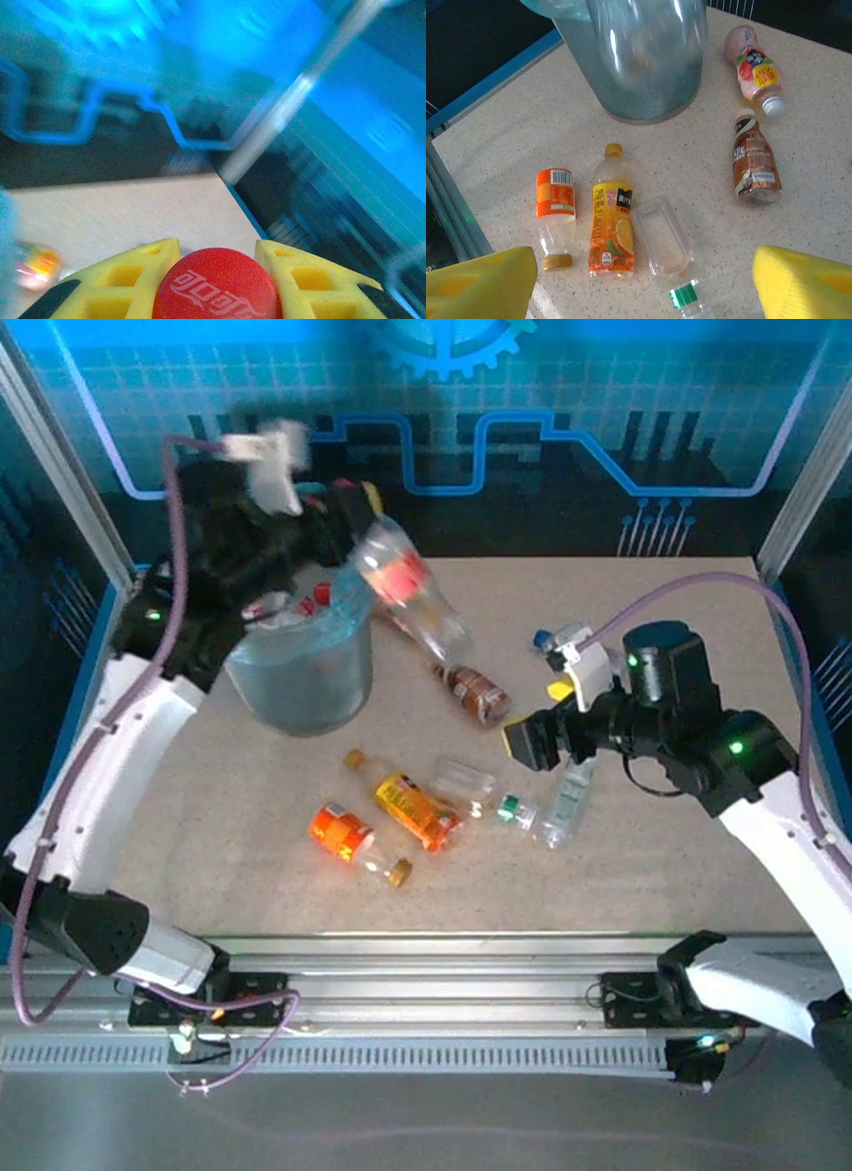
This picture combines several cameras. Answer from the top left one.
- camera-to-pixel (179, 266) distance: 2.8 in
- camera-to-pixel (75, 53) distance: 15.8 in
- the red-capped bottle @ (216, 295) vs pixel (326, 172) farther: Pixel (326, 172)
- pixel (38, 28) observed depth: 13.9 in
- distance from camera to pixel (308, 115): 30.1 in
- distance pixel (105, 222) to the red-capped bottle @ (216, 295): 23.4 in
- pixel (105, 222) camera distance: 23.2 in
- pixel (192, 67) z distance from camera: 21.3 in
